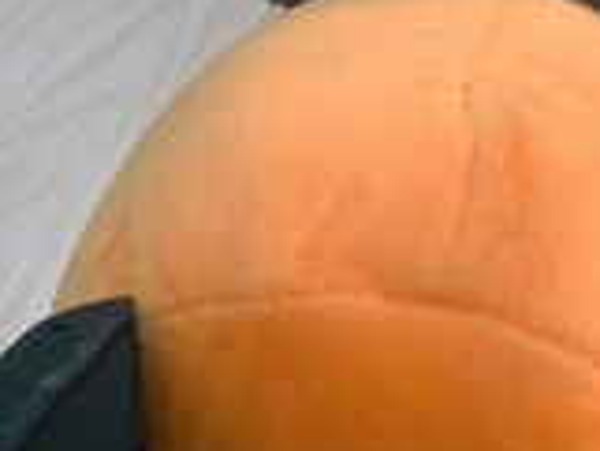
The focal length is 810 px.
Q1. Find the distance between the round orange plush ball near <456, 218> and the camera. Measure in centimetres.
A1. From the viewpoint of this photo, the round orange plush ball near <456, 218> is 8.5 cm away.

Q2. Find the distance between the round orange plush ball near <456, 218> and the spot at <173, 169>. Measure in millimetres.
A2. The Euclidean distance from the round orange plush ball near <456, 218> to the spot at <173, 169> measures 35 mm.

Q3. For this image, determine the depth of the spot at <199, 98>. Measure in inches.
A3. The spot at <199, 98> sits 4.1 in from the camera.

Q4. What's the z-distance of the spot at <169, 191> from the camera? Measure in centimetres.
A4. Looking through the camera, the spot at <169, 191> is about 9.8 cm away.

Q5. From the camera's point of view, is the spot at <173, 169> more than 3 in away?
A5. yes

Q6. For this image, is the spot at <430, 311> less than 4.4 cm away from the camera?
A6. no

